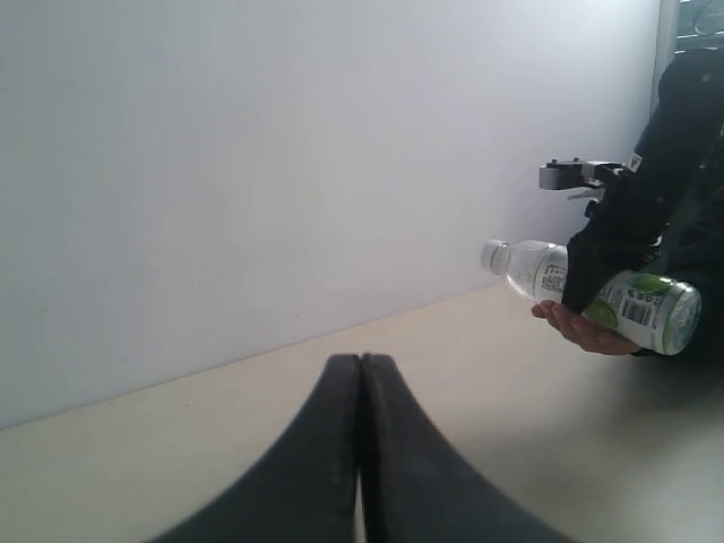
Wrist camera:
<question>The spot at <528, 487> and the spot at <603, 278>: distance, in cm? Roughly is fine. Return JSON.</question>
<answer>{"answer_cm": 21}</answer>
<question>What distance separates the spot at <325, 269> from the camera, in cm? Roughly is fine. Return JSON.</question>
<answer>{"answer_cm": 84}</answer>
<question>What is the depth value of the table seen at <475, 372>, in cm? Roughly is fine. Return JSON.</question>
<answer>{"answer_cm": 73}</answer>
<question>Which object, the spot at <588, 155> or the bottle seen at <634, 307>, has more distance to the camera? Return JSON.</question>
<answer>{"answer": "spot at <588, 155>"}</answer>
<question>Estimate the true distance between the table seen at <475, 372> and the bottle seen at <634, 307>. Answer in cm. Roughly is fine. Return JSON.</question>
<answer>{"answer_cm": 35}</answer>
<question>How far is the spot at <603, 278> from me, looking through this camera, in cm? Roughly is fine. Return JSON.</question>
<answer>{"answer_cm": 43}</answer>
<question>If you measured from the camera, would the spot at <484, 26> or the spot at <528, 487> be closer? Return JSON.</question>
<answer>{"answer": "spot at <528, 487>"}</answer>
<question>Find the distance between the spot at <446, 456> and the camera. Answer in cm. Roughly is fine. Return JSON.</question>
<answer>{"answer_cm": 8}</answer>
